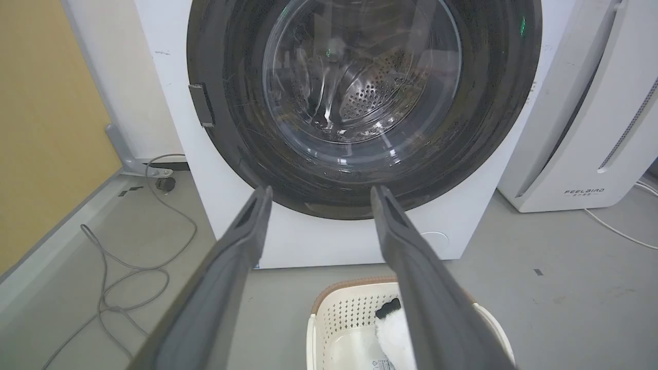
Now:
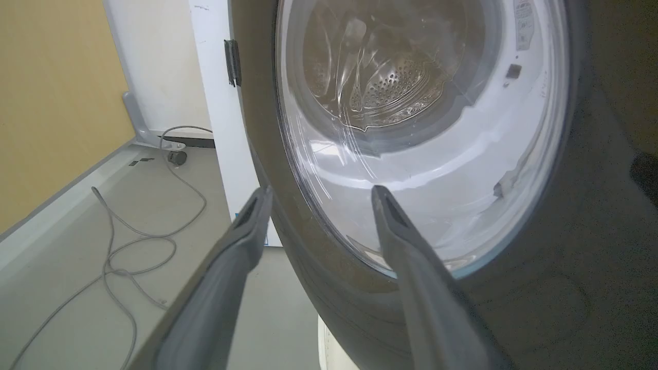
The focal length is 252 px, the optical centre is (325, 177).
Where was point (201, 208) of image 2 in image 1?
[192, 234]
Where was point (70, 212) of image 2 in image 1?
[62, 250]
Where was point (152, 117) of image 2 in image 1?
[137, 145]
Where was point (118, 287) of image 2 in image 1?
[114, 324]
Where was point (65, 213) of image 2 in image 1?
[57, 252]
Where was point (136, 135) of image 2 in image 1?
[123, 165]
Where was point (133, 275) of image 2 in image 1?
[128, 310]
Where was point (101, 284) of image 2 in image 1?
[96, 323]
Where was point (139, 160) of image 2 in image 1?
[128, 190]
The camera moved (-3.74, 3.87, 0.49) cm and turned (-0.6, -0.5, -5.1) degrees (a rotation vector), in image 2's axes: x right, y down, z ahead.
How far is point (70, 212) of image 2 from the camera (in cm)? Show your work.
Match in image 1: (62, 250)
Lens distortion: too large to triangulate
Estimated depth ≈ 75.1 cm
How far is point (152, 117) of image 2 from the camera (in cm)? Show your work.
Match in image 1: (137, 145)
Lens distortion: small
Without the rotation = (137, 145) rotated by (0.6, 0.5, 5.1) degrees = (144, 126)
Parallax in y = 126 − 117 = 9 px, too small to triangulate
Estimated depth ≈ 100.6 cm
